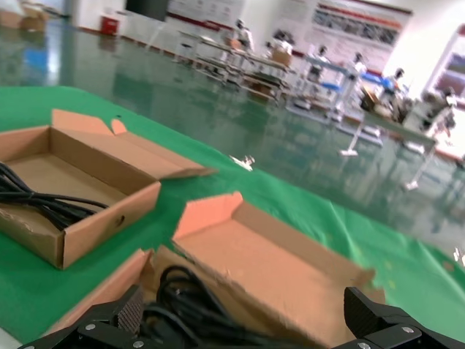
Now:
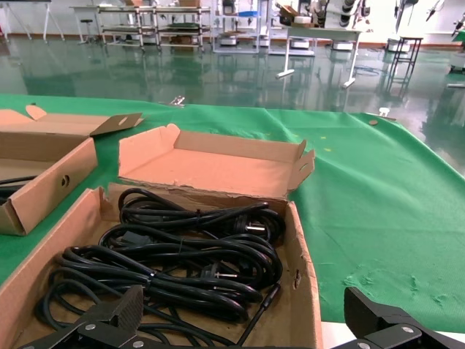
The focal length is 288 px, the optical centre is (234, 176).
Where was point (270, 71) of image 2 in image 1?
[332, 144]
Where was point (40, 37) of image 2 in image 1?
[144, 46]
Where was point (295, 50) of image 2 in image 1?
[364, 134]
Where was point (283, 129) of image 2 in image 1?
[347, 239]
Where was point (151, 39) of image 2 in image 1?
[234, 79]
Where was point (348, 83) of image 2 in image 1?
[410, 187]
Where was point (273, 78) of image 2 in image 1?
[334, 153]
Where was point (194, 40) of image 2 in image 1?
[272, 92]
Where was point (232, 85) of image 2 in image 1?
[291, 144]
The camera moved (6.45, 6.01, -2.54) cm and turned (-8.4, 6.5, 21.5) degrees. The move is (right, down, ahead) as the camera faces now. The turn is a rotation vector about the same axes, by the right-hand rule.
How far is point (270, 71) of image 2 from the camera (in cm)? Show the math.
Match in image 1: (332, 144)
Lens distortion: small
Without the rotation = (332, 144) rotated by (8.4, -6.5, -21.5) degrees = (274, 74)
Parallax in x = 274 - 270 = 4 px, too small to triangulate
Depth ≈ 355.1 cm
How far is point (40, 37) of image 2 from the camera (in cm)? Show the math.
Match in image 1: (144, 46)
Lens distortion: small
Without the rotation = (144, 46) rotated by (8.4, -6.5, -21.5) degrees = (43, 39)
Parallax in x = 43 - 40 = 3 px, too small to triangulate
Depth ≈ 475.8 cm
